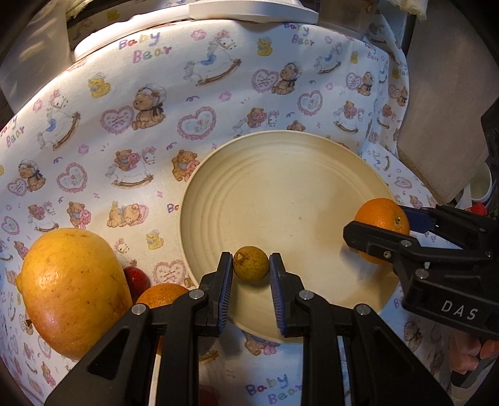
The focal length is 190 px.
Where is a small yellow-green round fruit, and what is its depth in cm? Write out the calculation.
Location: (250, 264)
Opposite edges: (251, 245), (251, 284)
Apparent span = 284 − 245 = 39 px
Physical span ≈ 2.5 cm
Distance from the camera = focal length × physical span ÷ apparent span = 190 × 2.5 ÷ 39 = 12.2 cm
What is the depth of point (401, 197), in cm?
19.9
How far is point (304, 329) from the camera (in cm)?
6.4
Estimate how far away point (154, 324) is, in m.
0.06
